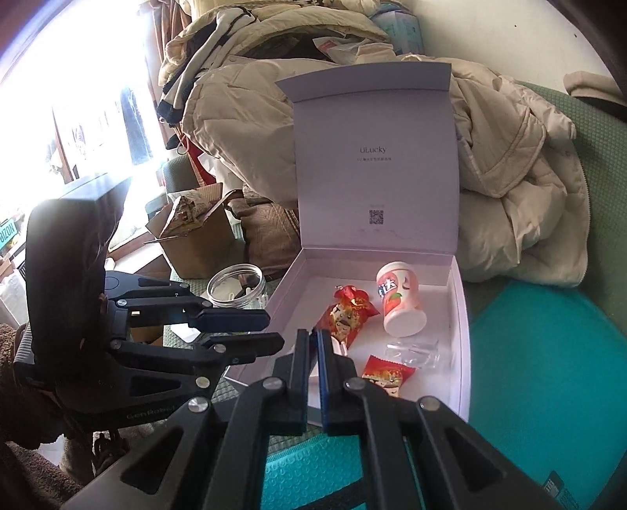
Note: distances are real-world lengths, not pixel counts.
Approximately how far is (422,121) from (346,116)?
4.02 inches

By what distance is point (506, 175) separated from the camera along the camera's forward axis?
0.25 m

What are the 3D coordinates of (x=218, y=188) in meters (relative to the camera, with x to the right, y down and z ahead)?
(-0.206, -0.181, 0.484)

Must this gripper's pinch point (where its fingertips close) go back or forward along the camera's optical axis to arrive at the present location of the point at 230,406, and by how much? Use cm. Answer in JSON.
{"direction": "back", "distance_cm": 5.9}

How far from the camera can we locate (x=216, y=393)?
0.820 ft

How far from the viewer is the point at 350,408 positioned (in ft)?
0.23

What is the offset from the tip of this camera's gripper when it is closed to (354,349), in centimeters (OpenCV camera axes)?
(4.9, 5.6, 13.8)

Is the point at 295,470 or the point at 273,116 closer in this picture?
the point at 295,470

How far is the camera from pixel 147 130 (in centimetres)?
150.2

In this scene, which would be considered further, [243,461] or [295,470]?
[295,470]

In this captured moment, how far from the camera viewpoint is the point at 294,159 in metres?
0.32

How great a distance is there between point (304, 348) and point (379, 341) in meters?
0.19

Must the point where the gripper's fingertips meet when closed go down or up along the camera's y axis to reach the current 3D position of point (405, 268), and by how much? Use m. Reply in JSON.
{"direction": "up", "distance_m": 0.038}

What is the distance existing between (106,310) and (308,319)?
0.25m

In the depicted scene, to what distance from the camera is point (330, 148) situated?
296 mm

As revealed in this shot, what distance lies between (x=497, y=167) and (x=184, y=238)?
52.5 cm

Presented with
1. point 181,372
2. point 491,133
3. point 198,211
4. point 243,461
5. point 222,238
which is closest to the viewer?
point 243,461

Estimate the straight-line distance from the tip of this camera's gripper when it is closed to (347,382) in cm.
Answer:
5.1

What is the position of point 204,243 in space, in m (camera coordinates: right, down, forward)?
(-0.201, -0.050, 0.418)

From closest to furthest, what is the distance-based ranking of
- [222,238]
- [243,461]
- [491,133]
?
[243,461] → [491,133] → [222,238]

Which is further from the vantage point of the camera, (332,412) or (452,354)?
(452,354)

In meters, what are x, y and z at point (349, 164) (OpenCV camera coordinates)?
(0.050, -0.140, 0.293)

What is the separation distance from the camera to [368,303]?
0.28m

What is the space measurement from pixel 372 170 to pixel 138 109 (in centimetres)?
239.6

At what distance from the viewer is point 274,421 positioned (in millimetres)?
66

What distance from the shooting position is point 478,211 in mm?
262

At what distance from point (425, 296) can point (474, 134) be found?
0.837ft
